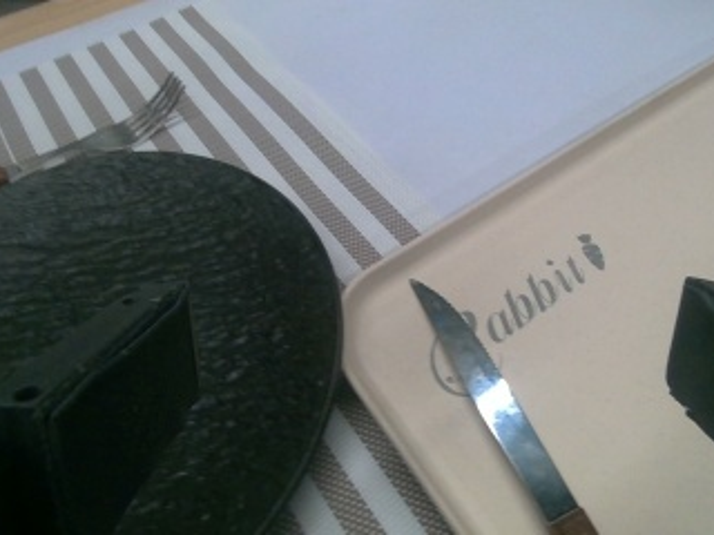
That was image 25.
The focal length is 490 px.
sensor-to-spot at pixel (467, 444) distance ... 18 centimeters
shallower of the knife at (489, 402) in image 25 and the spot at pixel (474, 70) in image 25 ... the knife at (489, 402) in image 25
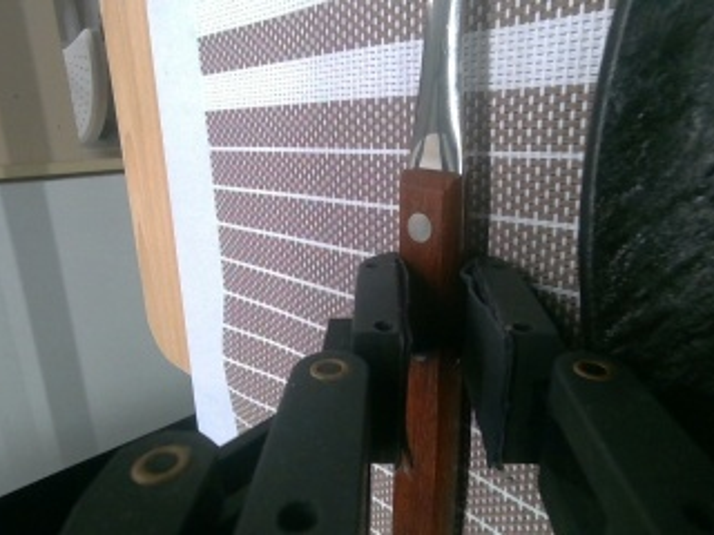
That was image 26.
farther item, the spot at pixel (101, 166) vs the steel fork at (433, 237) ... the spot at pixel (101, 166)
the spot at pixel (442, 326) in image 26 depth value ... 9 centimeters
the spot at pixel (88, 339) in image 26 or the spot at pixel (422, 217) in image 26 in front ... the spot at pixel (422, 217) in image 26
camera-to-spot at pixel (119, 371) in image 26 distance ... 116 centimeters
